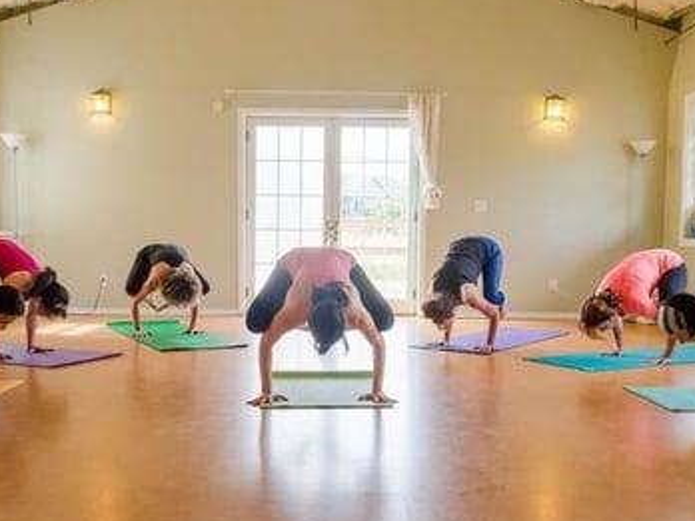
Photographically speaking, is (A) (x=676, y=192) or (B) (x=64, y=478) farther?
(A) (x=676, y=192)

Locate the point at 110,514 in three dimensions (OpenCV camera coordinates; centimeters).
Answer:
(-70, 75, 201)

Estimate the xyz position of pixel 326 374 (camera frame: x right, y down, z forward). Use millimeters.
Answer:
(-128, 683, 4136)

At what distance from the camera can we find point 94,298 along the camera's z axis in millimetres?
7520

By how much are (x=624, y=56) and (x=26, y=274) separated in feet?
21.0

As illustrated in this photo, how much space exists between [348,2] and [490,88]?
1.79 m

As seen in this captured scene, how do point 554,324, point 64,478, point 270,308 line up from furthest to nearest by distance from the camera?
point 554,324 > point 270,308 > point 64,478

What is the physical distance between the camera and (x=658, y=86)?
7556 mm

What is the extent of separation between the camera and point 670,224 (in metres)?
7.48

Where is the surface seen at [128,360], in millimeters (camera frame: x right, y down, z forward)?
(-1490, 680, 4651)

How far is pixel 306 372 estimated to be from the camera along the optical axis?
4.17 meters

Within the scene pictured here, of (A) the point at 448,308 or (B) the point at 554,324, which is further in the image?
(B) the point at 554,324

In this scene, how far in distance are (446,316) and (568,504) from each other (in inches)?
111

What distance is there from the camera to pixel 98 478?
2321mm

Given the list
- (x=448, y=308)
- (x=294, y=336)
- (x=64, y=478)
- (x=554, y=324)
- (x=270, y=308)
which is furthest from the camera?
(x=554, y=324)

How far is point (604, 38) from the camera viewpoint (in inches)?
296

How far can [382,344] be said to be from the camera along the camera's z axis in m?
3.30

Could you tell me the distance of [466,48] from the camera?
24.7 feet

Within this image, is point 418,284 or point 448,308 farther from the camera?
point 418,284

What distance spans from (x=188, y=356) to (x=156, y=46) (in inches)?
160

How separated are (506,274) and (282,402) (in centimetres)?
472

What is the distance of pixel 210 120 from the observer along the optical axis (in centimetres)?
750

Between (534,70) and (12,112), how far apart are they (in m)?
5.72
